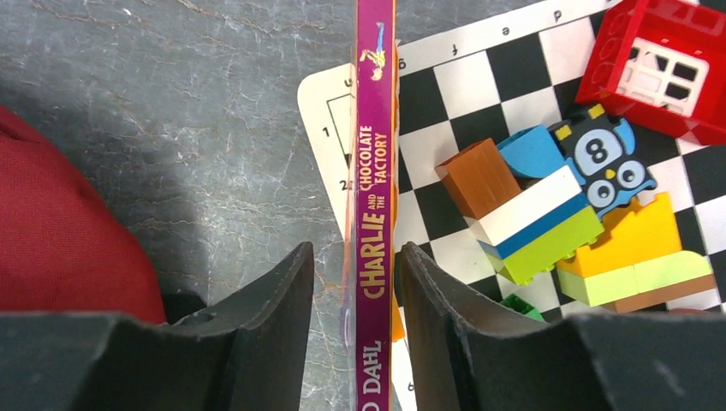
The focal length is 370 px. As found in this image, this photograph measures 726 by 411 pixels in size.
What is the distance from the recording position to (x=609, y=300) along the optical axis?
0.745 feet

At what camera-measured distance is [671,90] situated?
250 millimetres

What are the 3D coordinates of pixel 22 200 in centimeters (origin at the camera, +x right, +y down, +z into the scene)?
(-15.8, -0.3, 17.2)

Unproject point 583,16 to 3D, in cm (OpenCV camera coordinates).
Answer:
(15.0, -12.8, 24.7)

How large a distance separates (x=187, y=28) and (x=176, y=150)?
0.080 m

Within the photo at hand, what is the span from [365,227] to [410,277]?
0.88 inches

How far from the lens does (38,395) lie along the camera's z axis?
0.099 feet

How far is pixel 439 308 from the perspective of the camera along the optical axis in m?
0.081

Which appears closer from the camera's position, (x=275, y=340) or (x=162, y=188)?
(x=275, y=340)

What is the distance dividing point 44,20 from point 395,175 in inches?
10.59

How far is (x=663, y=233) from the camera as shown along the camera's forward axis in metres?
0.226

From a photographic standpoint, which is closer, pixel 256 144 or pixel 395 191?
pixel 395 191

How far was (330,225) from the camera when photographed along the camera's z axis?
25.2 cm

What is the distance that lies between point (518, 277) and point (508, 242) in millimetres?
23

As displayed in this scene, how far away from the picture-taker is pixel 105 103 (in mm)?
243

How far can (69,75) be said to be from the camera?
242mm

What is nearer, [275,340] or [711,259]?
[275,340]
